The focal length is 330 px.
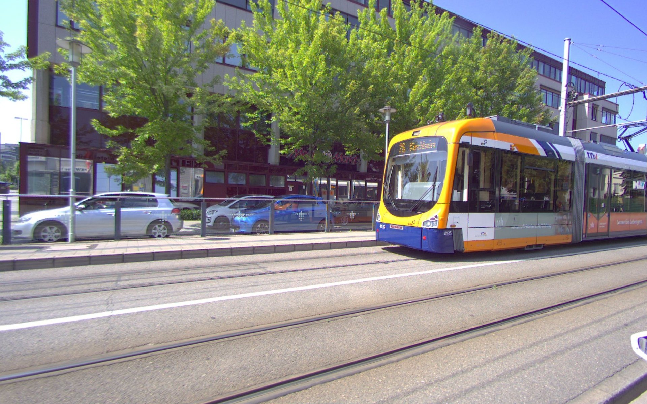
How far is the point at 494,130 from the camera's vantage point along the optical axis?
7905mm

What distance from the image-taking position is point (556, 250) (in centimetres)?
873

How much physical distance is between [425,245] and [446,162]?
2.35m

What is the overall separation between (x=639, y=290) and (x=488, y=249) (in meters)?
3.45

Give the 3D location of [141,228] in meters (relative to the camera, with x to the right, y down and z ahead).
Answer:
(-5.52, 0.69, 9.91)

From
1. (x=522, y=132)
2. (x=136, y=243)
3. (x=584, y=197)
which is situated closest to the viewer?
(x=136, y=243)

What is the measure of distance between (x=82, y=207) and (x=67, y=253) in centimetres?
429

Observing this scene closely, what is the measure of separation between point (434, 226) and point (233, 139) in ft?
57.5

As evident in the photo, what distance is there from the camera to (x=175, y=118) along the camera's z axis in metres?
12.1

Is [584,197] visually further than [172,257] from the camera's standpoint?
Yes

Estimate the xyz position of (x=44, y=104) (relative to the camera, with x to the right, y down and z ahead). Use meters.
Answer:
(-14.18, -4.86, 16.70)

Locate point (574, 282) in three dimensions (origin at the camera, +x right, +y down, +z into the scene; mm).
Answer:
(4081, 1230, 5456)

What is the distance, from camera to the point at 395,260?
6.80 m

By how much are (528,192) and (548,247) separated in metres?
1.73

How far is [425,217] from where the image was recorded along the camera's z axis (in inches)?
300

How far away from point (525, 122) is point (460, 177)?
10.8ft

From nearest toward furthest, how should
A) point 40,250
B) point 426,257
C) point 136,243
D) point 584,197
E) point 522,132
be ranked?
point 40,250, point 136,243, point 426,257, point 522,132, point 584,197

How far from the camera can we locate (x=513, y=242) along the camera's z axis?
330 inches

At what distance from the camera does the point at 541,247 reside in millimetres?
9014

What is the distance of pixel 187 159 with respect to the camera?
17.9 m

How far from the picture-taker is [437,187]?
26.1ft

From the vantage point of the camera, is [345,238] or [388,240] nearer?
[345,238]

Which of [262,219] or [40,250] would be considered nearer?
[40,250]
